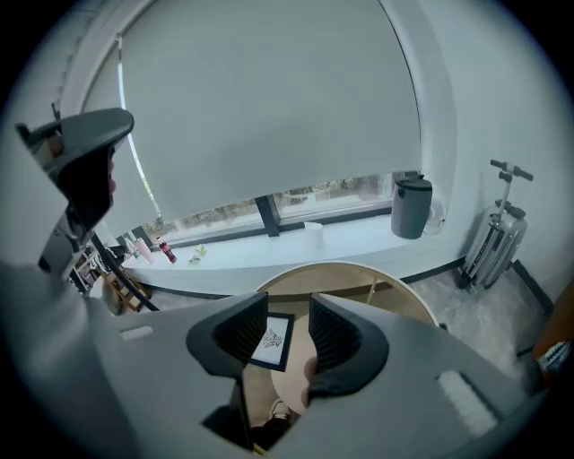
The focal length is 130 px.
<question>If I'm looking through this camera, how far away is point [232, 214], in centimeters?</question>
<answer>That's 101.9 cm.</answer>
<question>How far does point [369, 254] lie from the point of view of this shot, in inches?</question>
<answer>Roughly 22.8 in.</answer>
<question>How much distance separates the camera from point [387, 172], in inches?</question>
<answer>Maybe 21.9 in.</answer>
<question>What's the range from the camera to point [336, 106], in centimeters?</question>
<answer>I'd estimate 44.1 cm.</answer>
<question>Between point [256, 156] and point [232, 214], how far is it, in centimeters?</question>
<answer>Somewhere around 57.1 cm.</answer>
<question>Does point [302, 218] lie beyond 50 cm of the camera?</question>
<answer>yes</answer>
